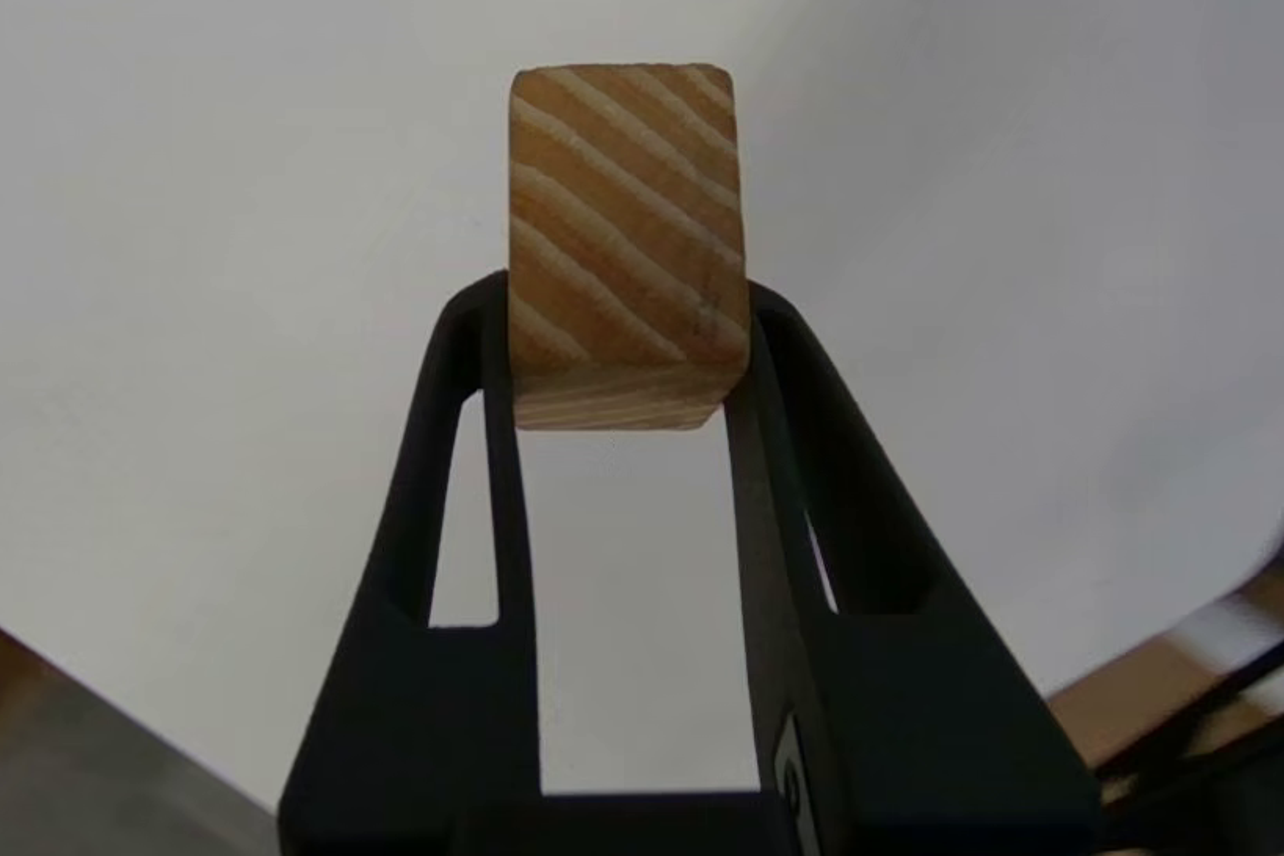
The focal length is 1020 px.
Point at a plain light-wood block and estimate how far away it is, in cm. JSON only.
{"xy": [626, 228], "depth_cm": 11.1}
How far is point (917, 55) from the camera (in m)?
0.26
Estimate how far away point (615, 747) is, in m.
0.42
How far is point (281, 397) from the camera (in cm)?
37.2
